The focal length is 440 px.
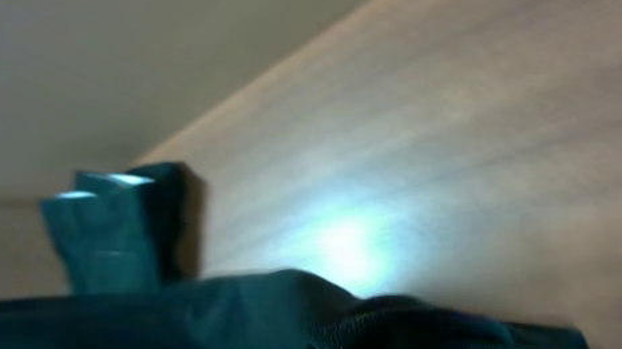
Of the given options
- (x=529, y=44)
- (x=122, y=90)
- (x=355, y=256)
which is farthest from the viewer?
(x=122, y=90)

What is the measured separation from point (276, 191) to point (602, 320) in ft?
1.25

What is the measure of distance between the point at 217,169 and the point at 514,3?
447 millimetres

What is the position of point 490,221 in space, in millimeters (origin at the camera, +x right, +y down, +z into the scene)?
(156, 41, 363)

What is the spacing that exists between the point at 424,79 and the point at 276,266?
0.934ft

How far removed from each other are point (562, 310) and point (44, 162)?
817 mm

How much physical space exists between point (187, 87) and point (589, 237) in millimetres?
520

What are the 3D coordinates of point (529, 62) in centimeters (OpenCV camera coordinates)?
(18.7, -9.6, 36.0)

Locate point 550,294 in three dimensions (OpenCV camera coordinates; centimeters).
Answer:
(18.9, 9.5, 32.1)

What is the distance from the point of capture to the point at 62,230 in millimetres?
748

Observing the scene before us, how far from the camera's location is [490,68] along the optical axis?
1.257 feet

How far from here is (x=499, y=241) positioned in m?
0.35

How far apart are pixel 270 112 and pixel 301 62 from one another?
0.08 m

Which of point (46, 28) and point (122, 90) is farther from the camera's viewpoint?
point (122, 90)

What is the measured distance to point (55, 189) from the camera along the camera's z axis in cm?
92.7

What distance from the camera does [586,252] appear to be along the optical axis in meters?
0.31

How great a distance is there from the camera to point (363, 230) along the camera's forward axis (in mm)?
456

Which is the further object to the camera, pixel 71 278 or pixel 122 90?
pixel 71 278

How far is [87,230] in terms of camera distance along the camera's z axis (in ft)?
2.39

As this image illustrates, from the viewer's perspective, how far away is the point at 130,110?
0.66 metres

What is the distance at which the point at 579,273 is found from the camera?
1.014 feet

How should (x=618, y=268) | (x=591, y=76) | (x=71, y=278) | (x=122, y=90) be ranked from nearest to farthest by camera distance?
(x=618, y=268) < (x=591, y=76) < (x=122, y=90) < (x=71, y=278)

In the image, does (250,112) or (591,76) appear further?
(250,112)
